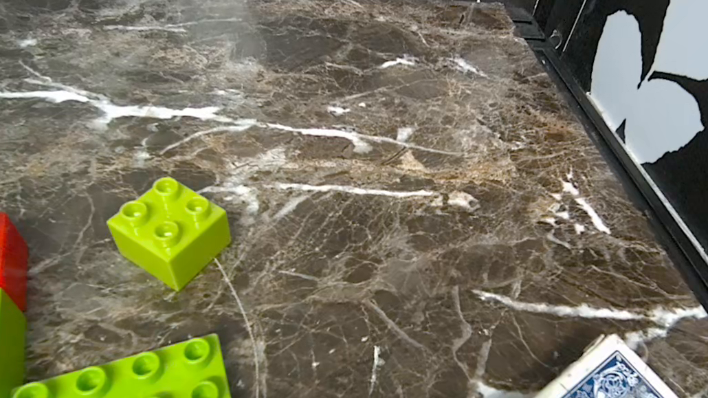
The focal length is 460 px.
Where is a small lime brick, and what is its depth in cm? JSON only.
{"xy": [170, 230], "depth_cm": 18.2}
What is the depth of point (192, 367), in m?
0.16
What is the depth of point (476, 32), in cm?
36.1
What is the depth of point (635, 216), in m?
0.26
